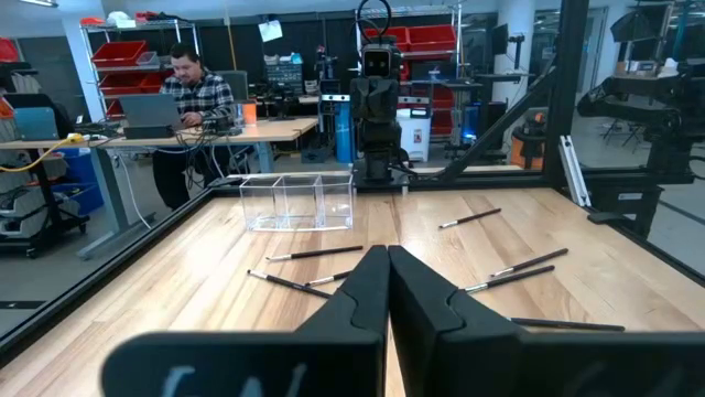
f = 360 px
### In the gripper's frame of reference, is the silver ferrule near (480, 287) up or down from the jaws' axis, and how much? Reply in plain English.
For the arm to point straight at the silver ferrule near (480, 287), its up/down shift in the gripper's frame is 7.2 in down.

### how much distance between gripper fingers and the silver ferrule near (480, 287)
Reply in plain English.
The distance from the fingertips to the silver ferrule near (480, 287) is 13.7 in.

